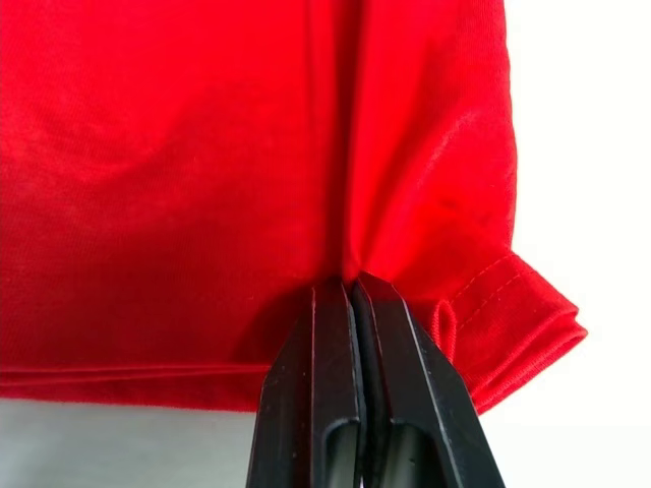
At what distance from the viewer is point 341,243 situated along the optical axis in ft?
0.313

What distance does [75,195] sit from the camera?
0.094 metres

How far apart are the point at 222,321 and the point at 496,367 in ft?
0.204

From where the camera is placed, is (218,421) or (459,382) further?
(218,421)

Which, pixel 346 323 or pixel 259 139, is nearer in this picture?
pixel 346 323

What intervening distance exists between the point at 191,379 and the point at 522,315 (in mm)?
76

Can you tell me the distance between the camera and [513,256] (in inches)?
3.71

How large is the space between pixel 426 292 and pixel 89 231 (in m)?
0.082

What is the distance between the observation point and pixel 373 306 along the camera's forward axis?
7.4cm

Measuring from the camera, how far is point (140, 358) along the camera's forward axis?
90 mm

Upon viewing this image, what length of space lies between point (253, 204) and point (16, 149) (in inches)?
2.27

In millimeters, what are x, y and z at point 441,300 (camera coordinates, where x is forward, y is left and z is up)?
(91, -27, -14)

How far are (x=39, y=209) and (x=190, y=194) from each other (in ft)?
0.118

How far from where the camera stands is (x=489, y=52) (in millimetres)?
99

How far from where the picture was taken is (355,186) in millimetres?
95

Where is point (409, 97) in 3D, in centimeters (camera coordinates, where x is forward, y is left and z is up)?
(9.9, -2.1, 3.6)

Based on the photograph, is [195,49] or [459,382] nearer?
[459,382]

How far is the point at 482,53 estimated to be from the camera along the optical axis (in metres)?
0.099

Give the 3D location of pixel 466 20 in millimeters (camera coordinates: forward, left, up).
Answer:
(99, -35, 55)

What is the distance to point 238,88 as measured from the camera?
3.87 inches

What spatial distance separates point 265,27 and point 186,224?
0.052 meters
